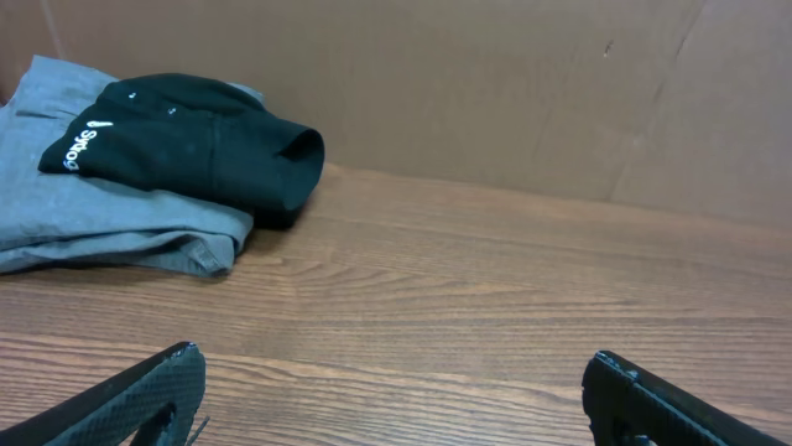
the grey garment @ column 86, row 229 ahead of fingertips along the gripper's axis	20.8cm.
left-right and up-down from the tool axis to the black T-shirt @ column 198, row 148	18.8cm to the left, 3.0cm down.
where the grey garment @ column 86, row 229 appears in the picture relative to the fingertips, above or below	Above.
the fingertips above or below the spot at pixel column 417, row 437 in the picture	Above.
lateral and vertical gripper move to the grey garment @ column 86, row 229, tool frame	24.5cm to the left, 7.0cm down.
